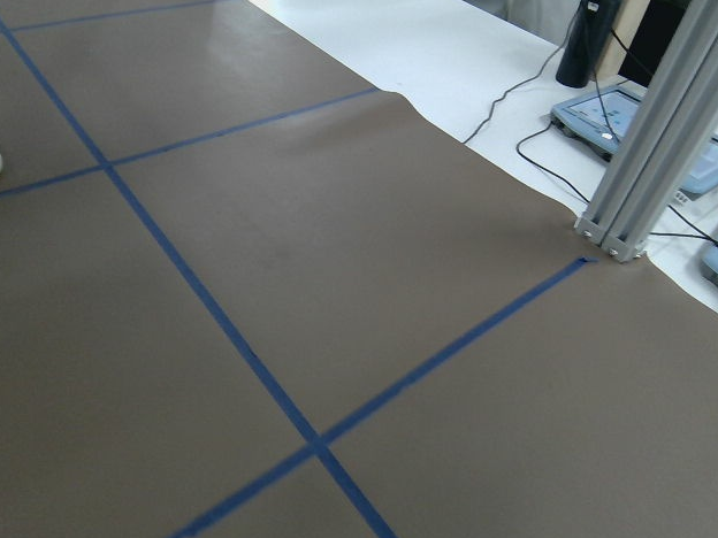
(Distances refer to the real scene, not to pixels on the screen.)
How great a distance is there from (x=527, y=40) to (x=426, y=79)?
14.71 inches

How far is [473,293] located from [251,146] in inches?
12.85

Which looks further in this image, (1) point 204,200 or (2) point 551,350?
(1) point 204,200

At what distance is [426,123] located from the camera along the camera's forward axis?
72.8cm

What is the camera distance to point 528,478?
382mm

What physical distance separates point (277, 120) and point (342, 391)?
414mm

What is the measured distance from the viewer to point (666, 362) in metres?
0.471

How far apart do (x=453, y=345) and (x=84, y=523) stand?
11.78 inches

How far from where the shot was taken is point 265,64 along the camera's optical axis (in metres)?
0.806

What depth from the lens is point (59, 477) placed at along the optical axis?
13.78 inches

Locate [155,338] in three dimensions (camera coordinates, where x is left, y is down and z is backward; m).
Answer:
(0.166, 0.057, -0.436)

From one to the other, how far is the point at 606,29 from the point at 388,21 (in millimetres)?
489

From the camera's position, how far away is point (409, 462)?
38.2 cm

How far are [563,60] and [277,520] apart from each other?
1078 mm

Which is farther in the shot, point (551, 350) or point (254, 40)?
point (254, 40)

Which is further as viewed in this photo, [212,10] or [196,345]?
[212,10]

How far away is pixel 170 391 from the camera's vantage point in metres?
0.403

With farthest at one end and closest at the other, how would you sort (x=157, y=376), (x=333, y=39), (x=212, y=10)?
1. (x=333, y=39)
2. (x=212, y=10)
3. (x=157, y=376)

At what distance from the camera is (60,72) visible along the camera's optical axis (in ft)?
2.379

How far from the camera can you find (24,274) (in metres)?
0.469

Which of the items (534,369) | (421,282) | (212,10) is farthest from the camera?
(212,10)

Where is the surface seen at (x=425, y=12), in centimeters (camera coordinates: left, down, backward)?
(-16.6, -64.6, -133.0)

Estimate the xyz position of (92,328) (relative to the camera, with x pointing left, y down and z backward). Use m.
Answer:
(0.218, 0.048, -0.437)
